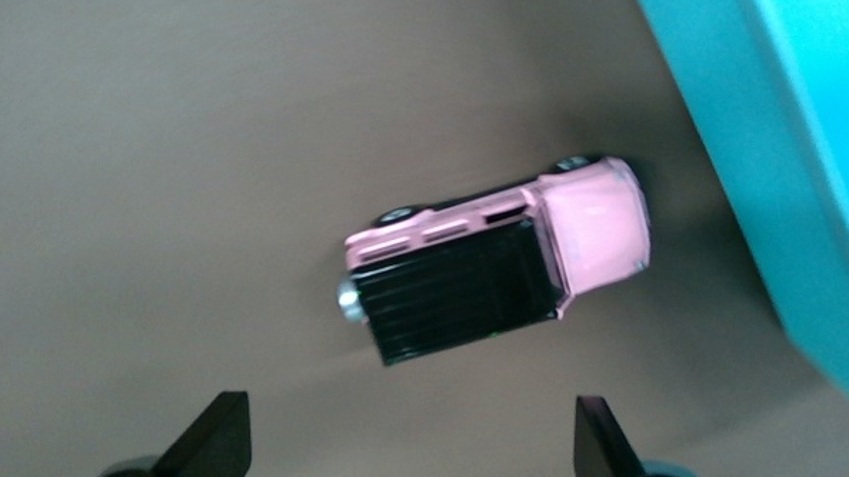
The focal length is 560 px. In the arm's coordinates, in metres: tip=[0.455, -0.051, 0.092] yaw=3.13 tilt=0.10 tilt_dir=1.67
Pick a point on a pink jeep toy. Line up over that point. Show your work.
Pink jeep toy: at (455, 273)
Where the gripper would land: (422, 329)
Gap right in the image ≈ 0.013 m
Gap up in the image ≈ 0.023 m
Image right, in the arm's axes = (cos(yaw), sin(yaw)) = (cos(3.13), sin(3.13)) = (-1.000, 0.012)
Image up, in the arm's axes = (-sin(yaw), cos(yaw)) = (-0.012, -1.000)
Move = gap right × image right + gap up × image up = 0.013 × (-1.000, 0.012) + 0.023 × (-0.012, -1.000) = (-0.013, -0.023) m
New position = tip + move = (0.455, -0.051) + (-0.013, -0.023) = (0.442, -0.074) m
Distance to move = √((-0.013)² + (-0.023)²) = 0.026 m
Lined up already (within 0.02 m)? 0.026 ≥ 0.02, so no
